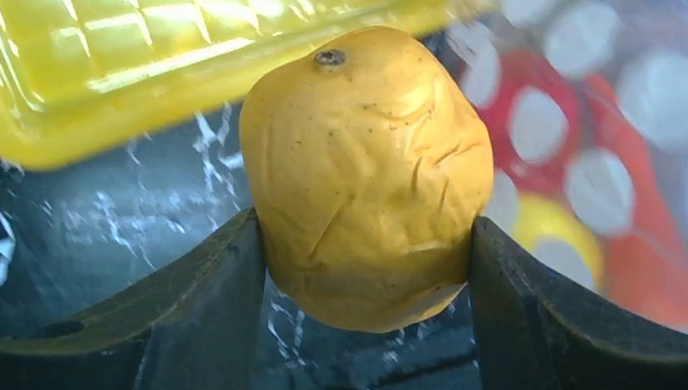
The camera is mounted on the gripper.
Of the surface at (443, 138) and the surface at (177, 88), which has the smaller depth?
The surface at (443, 138).
Please determine whether the surface at (603, 191) is closer to the camera than the surface at (133, 65). Reply YES or NO.
YES.
How far away from the viewer does the surface at (409, 227) sit in inches?
About 4.8 inches.
depth from camera for the surface at (378, 191)
In inches, please.
About 4.7 inches.
